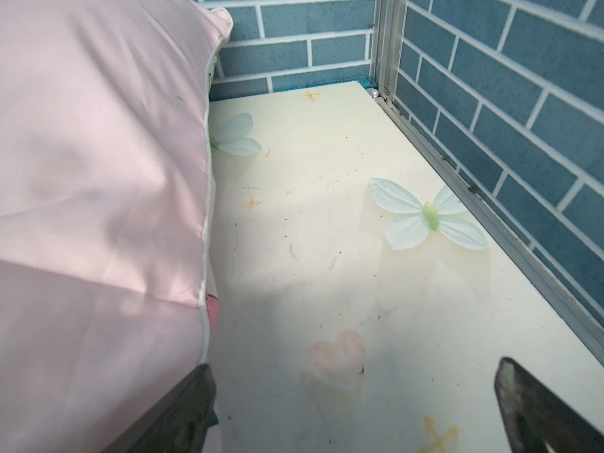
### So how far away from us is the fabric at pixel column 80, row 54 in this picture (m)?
0.137 metres.

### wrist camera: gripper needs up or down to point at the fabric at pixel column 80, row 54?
Up.

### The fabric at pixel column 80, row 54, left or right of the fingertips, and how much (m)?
0.130 metres to the left.

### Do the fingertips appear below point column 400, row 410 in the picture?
No.

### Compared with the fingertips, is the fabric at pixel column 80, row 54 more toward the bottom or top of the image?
Top.

